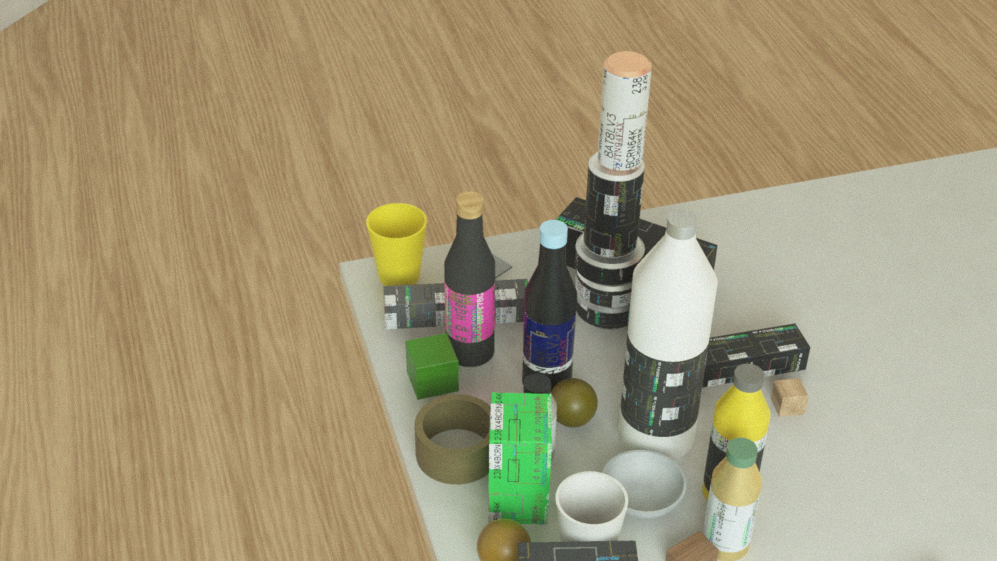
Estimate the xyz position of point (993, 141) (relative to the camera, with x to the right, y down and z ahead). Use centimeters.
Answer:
(136.3, -38.4, 373.4)

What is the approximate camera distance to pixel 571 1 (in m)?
4.331

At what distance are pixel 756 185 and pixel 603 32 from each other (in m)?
0.878

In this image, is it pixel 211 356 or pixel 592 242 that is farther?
pixel 211 356

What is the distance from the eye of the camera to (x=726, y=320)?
5.639 ft

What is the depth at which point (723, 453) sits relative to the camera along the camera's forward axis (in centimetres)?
142.8

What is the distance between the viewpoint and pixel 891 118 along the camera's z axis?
3818 millimetres

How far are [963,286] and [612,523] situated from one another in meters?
0.700

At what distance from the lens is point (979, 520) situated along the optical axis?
1.470m

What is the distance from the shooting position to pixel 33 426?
286.2 cm

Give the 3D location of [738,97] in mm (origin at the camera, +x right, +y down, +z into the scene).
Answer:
(689, -525, 3894)

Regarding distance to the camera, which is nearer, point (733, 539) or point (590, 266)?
point (733, 539)

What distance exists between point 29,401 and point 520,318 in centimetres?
160.9

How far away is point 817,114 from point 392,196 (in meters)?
1.244

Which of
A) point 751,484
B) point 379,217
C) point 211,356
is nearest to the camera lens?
point 751,484

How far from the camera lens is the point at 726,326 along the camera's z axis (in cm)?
171.0

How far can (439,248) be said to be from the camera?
5.995 feet
